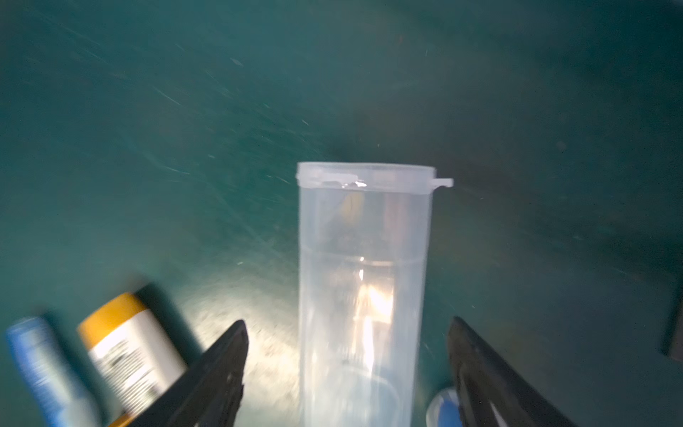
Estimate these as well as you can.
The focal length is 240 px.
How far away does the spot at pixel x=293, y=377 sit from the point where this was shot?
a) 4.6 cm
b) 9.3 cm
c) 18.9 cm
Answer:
c
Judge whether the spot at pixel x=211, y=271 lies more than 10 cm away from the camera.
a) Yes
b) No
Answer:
a
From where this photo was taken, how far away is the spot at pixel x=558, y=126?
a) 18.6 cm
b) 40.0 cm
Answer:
a
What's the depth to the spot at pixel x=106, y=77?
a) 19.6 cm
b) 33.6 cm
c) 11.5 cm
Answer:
a
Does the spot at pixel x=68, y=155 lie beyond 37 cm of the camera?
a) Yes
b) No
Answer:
b
